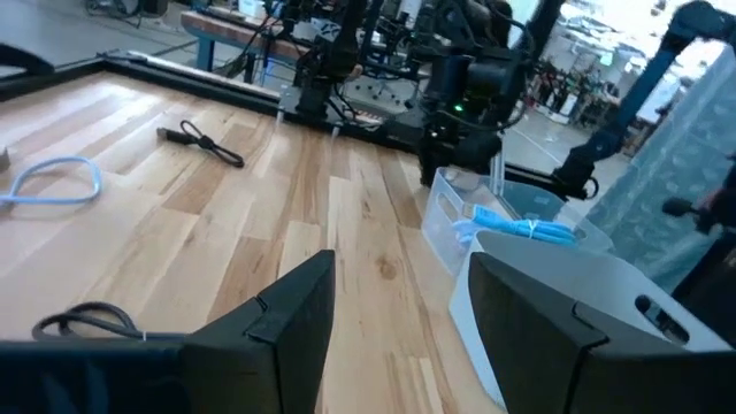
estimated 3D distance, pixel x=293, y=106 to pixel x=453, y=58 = 33.1 cm
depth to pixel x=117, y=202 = 35.8 cm
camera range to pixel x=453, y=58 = 53.1 cm
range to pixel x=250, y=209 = 41.8 cm
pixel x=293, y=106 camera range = 72.4 cm
